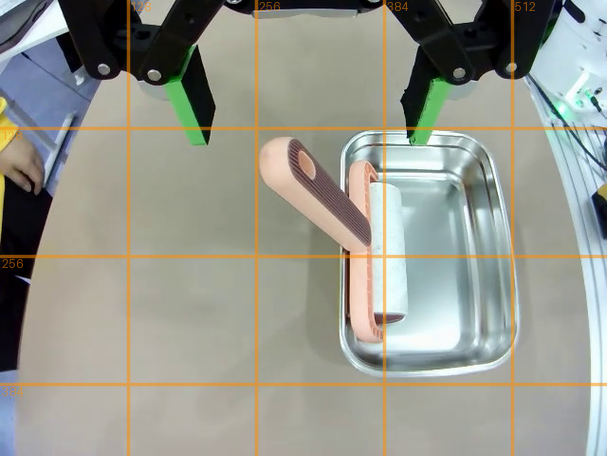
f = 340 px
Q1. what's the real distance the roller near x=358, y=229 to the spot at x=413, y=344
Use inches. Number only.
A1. 4.5

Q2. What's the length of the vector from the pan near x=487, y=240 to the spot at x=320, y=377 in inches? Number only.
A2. 6.8

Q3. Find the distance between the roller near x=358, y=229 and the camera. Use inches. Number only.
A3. 8.3

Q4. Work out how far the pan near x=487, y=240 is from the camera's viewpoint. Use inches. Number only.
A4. 9.9

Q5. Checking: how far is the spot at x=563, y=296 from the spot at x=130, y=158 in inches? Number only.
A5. 18.7

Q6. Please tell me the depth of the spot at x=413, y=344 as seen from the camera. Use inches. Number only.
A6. 10.0

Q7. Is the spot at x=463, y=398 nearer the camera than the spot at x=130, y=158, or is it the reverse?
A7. spot at x=463, y=398

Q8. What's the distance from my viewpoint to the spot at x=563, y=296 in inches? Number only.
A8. 9.8

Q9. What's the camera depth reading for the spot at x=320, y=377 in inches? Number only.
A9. 9.9

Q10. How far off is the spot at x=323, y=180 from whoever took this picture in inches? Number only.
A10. 6.8

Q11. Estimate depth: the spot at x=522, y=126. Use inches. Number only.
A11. 12.7

